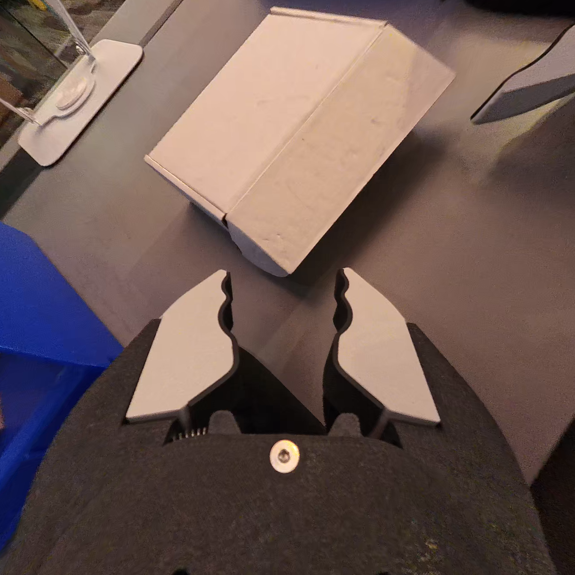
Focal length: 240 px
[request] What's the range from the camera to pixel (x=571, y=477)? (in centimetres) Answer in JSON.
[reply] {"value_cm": 10.5}
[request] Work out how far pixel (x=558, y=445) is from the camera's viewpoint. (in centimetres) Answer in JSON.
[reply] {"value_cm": 11.0}
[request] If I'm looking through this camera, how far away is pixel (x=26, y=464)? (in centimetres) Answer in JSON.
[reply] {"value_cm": 14.8}
